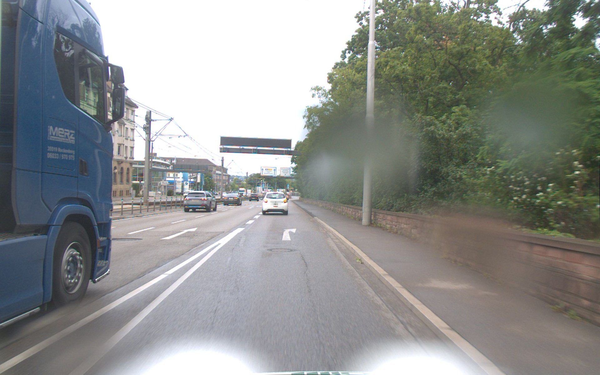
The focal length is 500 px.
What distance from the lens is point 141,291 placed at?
725 cm

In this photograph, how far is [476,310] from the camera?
607 centimetres

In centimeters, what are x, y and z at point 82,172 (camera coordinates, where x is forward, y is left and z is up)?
(625, 276, 14)

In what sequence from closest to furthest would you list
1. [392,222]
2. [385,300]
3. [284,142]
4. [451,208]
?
[385,300], [451,208], [392,222], [284,142]

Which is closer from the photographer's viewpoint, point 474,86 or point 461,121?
point 461,121

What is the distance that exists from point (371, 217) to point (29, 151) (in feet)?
55.0

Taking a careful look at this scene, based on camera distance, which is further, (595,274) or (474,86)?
(474,86)

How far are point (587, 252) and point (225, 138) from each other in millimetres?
49351

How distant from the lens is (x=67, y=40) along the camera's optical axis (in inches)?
219

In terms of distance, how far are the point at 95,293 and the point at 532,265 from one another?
20.2 ft

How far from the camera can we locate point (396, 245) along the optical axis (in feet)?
41.7

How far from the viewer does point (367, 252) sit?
11391 mm

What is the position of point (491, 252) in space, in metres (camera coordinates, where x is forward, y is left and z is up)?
(8.61, -3.18, -1.11)

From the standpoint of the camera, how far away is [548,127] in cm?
905

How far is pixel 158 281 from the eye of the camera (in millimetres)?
7953

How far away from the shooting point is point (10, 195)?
186 inches

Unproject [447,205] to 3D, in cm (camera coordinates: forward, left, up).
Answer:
(1667, -472, -67)

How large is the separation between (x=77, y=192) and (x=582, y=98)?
8.41 meters

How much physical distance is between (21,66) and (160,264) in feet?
18.1

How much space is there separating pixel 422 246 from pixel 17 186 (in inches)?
382

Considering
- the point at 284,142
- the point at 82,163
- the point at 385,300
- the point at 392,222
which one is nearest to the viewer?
the point at 82,163

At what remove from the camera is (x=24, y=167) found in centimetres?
493

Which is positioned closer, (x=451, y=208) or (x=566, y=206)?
(x=566, y=206)
